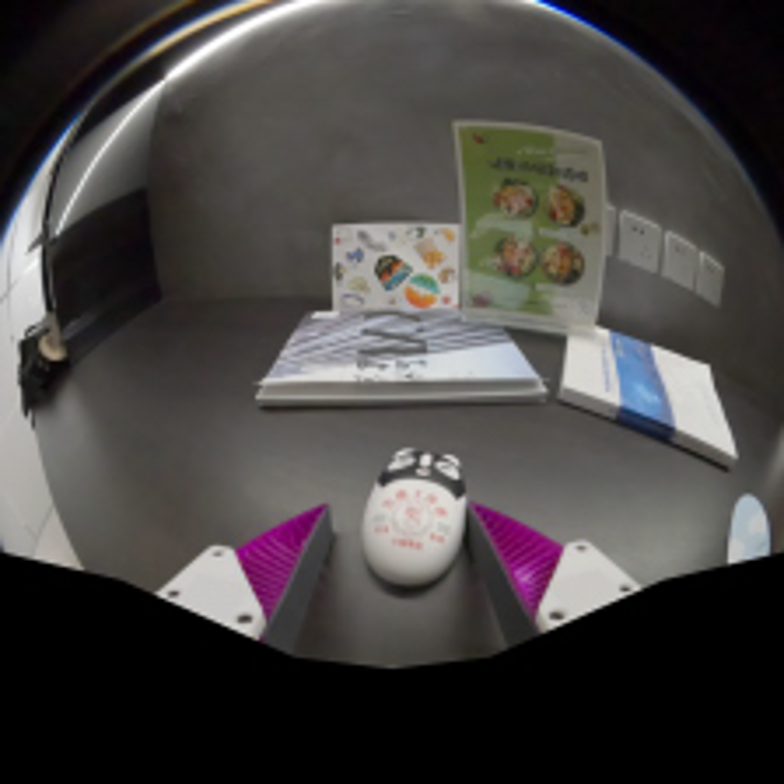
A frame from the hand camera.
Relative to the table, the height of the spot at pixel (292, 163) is 29.0 centimetres.
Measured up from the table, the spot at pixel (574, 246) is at 15.3 centimetres.
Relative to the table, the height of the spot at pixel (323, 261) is 7.9 centimetres.
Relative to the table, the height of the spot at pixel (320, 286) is 2.8 centimetres.
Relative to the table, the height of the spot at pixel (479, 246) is 12.8 centimetres.
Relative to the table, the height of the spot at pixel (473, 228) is 15.4 centimetres.
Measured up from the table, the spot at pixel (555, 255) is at 13.3 centimetres.
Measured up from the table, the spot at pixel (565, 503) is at 0.0 centimetres.
